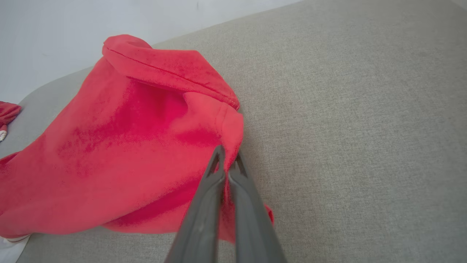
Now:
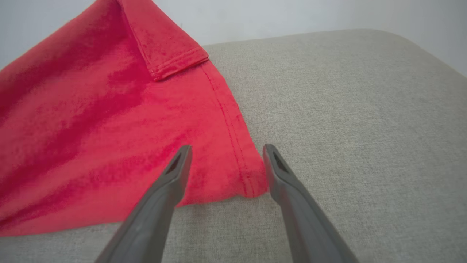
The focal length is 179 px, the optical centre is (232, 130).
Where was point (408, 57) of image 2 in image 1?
[420, 10]
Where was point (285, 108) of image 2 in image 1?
[288, 75]
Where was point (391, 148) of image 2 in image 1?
[379, 100]
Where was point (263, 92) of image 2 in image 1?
[270, 62]
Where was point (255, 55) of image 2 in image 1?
[265, 28]
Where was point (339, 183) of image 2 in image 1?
[327, 130]
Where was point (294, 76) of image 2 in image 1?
[299, 44]
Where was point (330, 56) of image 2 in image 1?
[337, 19]
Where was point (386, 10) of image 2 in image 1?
out of view
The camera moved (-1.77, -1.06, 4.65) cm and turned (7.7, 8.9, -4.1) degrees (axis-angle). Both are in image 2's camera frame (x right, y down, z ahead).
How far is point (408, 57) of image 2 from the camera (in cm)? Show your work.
In image 1: (420, 10)
Lens distortion: too large to triangulate
Estimated depth ≈ 24.5 cm
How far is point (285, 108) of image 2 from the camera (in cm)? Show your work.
In image 1: (288, 75)
Lens distortion: small
Without the rotation = (288, 75) rotated by (-7.7, -8.9, 4.1) degrees = (260, 105)
Disparity in x = 260 − 285 = -25 px
Pixels from centre = 260 − 232 = 28 px
Depth = (focal length × move right − pixels from centre × move ahead) ÷ disparity = (179 × (-1.77) − 28 × 4.65) ÷ (-25) = (-316.83 − 130.2) ÷ (-25) = -447.03 ÷ (-25) = 17.9 cm
